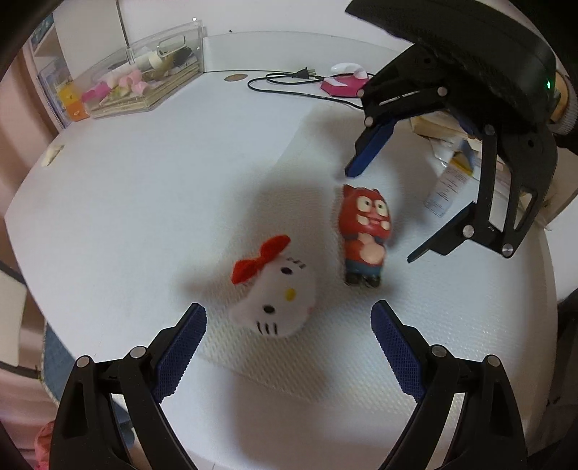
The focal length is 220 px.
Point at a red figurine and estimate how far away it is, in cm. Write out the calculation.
Position in the image: (365, 235)
Edges: (338, 233), (386, 240)
Span in pixels = sqrt((386 - 338)^2 + (240 - 233)^2) = 49 px
Real span ≈ 3.5 cm
Distance from the camera = focal length * real span / span in pixels = 220 * 3.5 / 49 = 15.7 cm
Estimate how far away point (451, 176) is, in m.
0.152
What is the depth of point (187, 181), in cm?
21.5
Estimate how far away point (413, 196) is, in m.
0.205
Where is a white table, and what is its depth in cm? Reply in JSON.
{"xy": [145, 203], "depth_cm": 20.4}
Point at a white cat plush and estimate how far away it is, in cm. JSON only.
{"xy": [273, 300], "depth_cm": 12.8}
